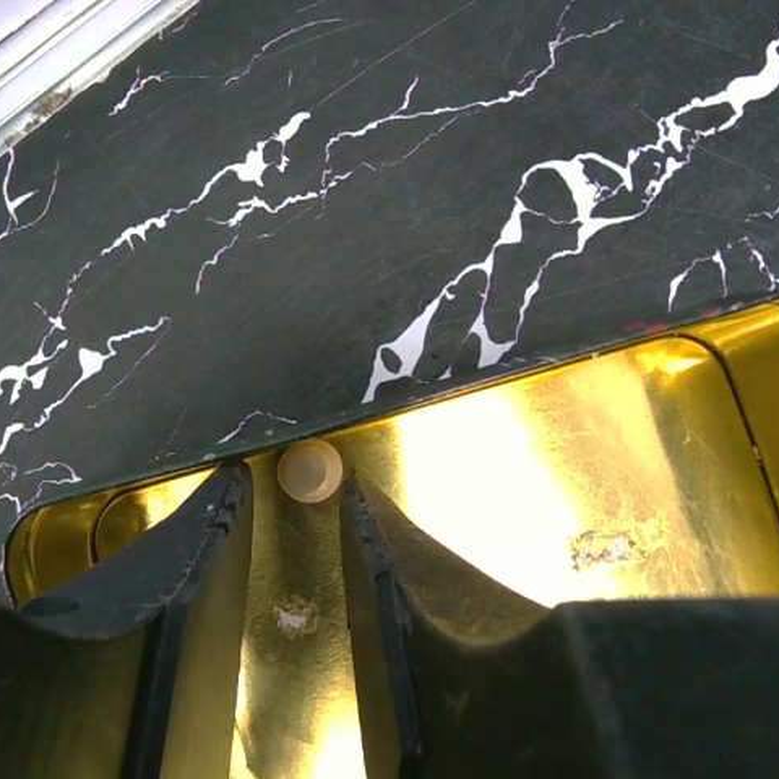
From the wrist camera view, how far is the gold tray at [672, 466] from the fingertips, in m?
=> 0.098 meters
